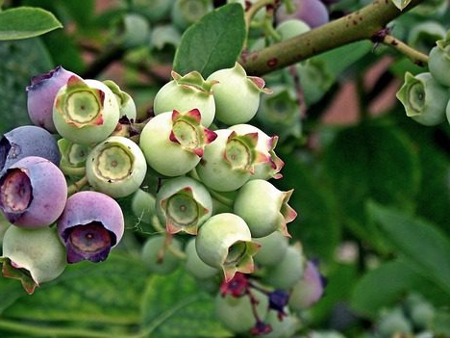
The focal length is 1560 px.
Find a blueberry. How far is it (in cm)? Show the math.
Location: (32, 193)
Endpoints: (4, 215), (60, 170)
Apparent size = sqrt((60 - 4)^2 + (215 - 170)^2) = 72 px
Actual size ≈ 1.3 cm
Distance = focal length * actual size / apparent size = 1560 * 1.3 / 72 = 28.2 cm
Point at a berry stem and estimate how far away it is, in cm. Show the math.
Location: (406, 50)
Endpoints: (384, 37), (427, 63)
Apparent size = sqrt((427 - 384)^2 + (63 - 37)^2) = 50 px
Actual size ≈ 1.0 cm
Distance = focal length * actual size / apparent size = 1560 * 1.0 / 50 = 31.2 cm
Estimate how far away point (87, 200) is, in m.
0.282
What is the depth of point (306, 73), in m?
0.398
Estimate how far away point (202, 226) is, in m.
0.298
